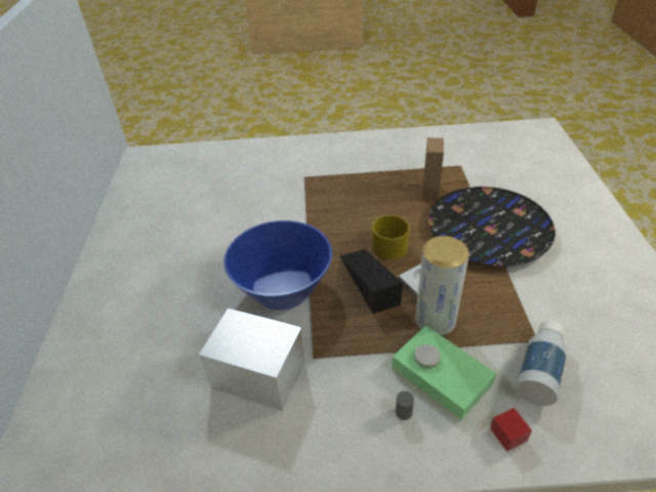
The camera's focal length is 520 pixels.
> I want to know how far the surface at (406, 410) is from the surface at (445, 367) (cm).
About 7.4 cm.
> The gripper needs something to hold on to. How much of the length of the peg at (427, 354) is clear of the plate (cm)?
About 0.8 cm.
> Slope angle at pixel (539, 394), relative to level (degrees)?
About 90 degrees.
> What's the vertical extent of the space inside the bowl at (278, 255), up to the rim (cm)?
About 5.9 cm.
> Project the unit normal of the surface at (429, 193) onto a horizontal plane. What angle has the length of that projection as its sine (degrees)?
About 90 degrees.
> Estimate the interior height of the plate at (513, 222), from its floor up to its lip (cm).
About 1.1 cm.
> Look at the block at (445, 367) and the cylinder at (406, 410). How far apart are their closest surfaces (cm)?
About 2.7 cm.
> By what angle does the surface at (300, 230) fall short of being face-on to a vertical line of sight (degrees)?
About 66 degrees.
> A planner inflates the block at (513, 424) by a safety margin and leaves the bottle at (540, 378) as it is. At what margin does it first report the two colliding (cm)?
About 2.8 cm.
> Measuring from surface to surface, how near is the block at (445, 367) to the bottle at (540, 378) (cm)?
About 2.4 cm.
